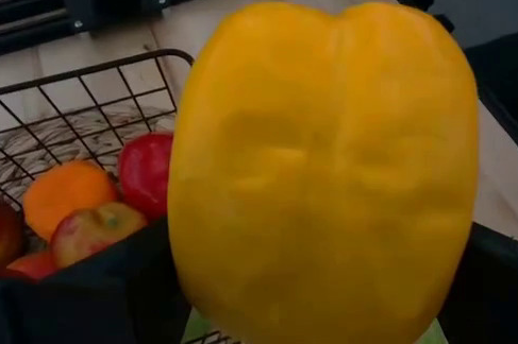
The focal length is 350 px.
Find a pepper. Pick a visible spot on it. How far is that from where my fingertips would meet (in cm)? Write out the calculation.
Where the fingertips would meet: at (313, 216), depth ~ 11.0 cm
Pepper: at (327, 169), depth ~ 6.7 cm
Ahead = object depth - fingertip depth = 6.7 - 11.0 = -4.3 cm
Right of the fingertips ~ -0.1 cm
Down from the fingertips ~ -1.7 cm
Straight-line distance = sqrt(ahead**2 + right**2 + down**2) = sqrt((-4.3)**2 + (-0.1)**2 + (-1.7)**2) = 4.6 cm
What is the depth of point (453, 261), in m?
0.07
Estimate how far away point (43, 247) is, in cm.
30.7
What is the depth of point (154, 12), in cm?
46.2
